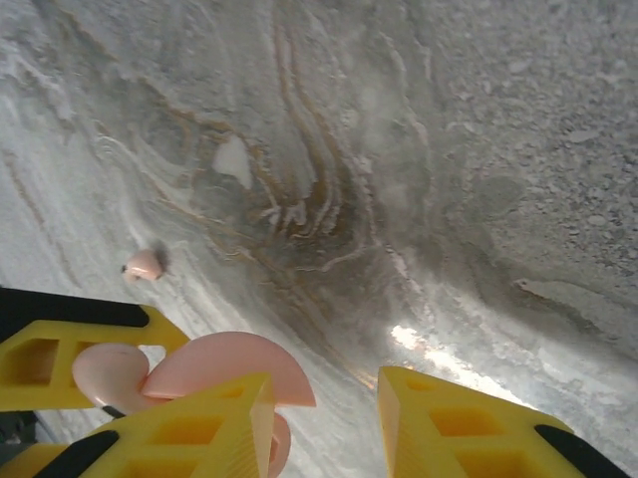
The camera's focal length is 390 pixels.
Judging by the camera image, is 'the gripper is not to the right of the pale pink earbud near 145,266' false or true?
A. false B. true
A
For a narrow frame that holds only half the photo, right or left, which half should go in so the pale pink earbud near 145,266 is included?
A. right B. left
B
